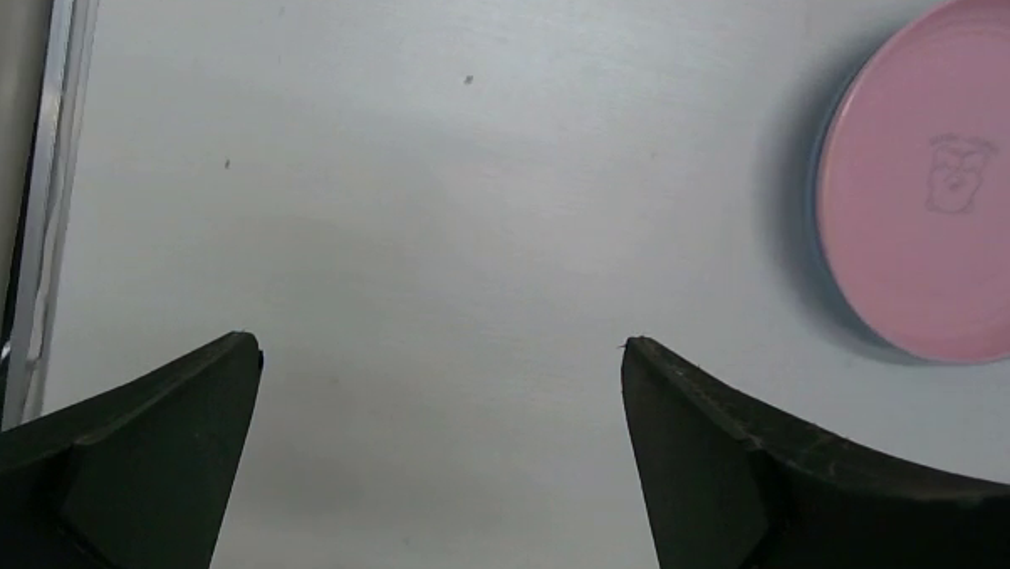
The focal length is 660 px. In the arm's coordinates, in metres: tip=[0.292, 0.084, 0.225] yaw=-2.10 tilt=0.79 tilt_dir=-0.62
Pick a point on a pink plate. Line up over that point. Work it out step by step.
Pink plate: pixel (915, 161)
Going straight down, the gripper lands at: (419, 267)
Offset right in the picture ≈ 0.281 m
Offset up in the picture ≈ 0.059 m
Picture right, in the arm's axes = (cos(yaw), sin(yaw)) = (cos(-2.10), sin(-2.10)) = (-0.505, -0.863)
Picture up, in the arm's axes = (-sin(yaw), cos(yaw)) = (0.863, -0.505)
Move = offset right × picture right + offset up × picture up = 0.281 × (-0.505, -0.863) + 0.059 × (0.863, -0.505) = (-0.091, -0.272) m
New position = tip + move = (0.292, 0.084) + (-0.091, -0.272) = (0.201, -0.188) m
Distance to move = √((-0.091)² + (-0.272)²) = 0.287 m
Lined up to begin with (within 0.02 m)? 0.287 ≥ 0.02, so no
